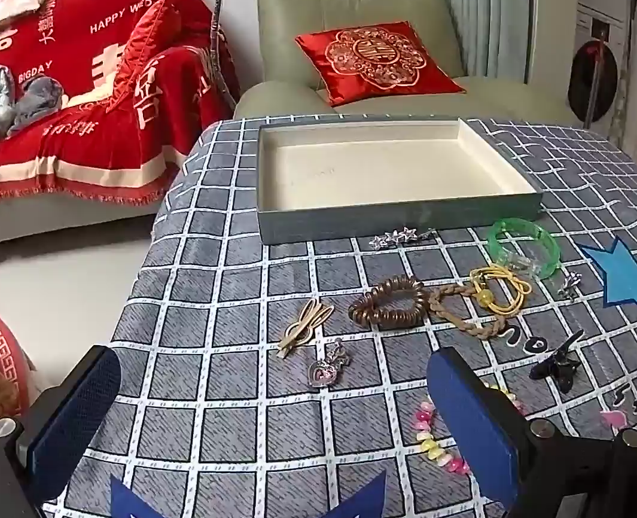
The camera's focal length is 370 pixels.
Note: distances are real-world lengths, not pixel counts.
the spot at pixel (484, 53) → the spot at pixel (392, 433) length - 57.5 in
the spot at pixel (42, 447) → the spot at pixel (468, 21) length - 64.5 in
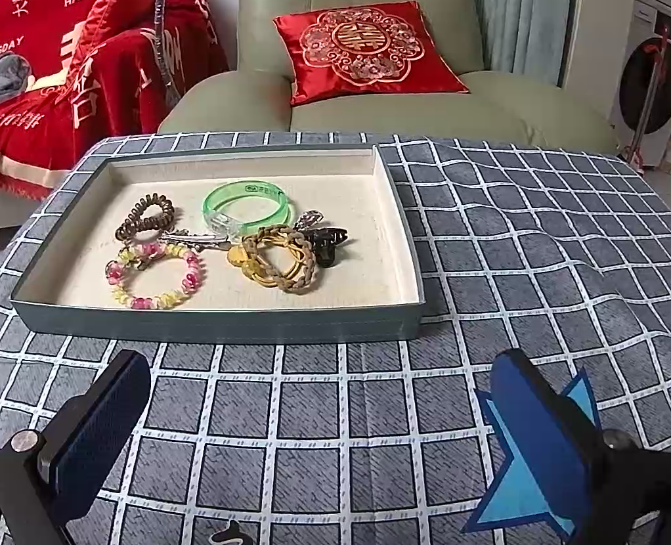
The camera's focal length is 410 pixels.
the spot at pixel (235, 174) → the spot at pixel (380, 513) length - 12.9 in
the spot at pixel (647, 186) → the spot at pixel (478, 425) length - 17.4 in
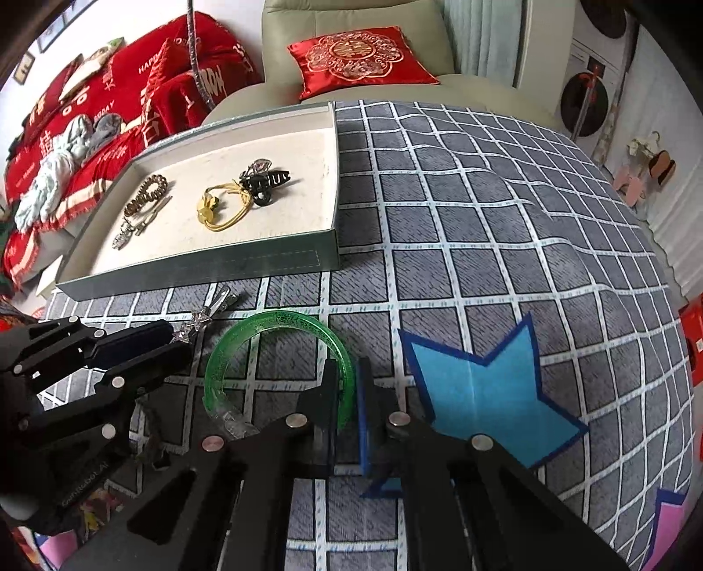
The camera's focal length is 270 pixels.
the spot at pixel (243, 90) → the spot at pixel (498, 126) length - 28.2 in
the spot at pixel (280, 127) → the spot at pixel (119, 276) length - 8.9 in
